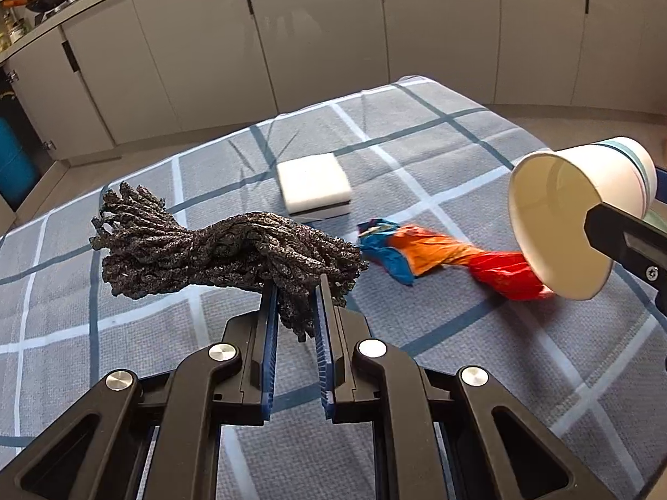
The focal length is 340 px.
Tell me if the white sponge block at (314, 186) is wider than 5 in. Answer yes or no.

no

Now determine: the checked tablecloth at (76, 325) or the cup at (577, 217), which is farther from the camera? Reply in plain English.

The checked tablecloth, by depth.

